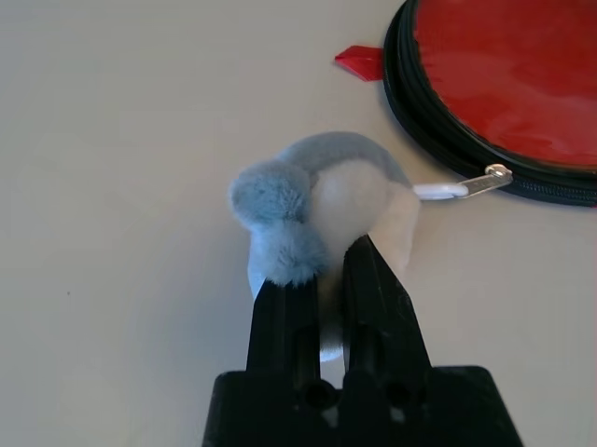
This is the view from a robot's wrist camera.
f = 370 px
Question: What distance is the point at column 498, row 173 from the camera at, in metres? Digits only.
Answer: 0.175

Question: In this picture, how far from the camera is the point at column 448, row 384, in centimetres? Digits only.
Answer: 6.1

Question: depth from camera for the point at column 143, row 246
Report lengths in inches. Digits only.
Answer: 7.0

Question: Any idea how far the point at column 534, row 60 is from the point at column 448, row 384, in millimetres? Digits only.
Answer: 226

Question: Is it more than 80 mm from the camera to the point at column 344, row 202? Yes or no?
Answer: yes

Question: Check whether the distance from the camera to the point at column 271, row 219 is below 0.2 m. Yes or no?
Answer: yes

